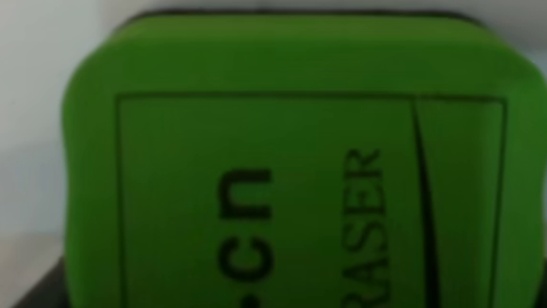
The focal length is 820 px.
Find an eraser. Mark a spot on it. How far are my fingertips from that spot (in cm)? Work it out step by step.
Where the fingertips would meet: at (295, 290), depth ≈ 12.0 cm
Eraser: at (309, 191), depth ≈ 9.5 cm
Forward = object depth − fingertip depth = 9.5 − 12.0 = -2.5 cm
Right of the fingertips ≈ 0.1 cm
Down from the fingertips ≈ -1.8 cm
Total distance = √(forward² + right² + down²) = √((-2.5)² + 0.1² + (-1.8)²) = 3.1 cm
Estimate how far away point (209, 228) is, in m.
0.095
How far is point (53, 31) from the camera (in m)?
0.115
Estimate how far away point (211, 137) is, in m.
0.093
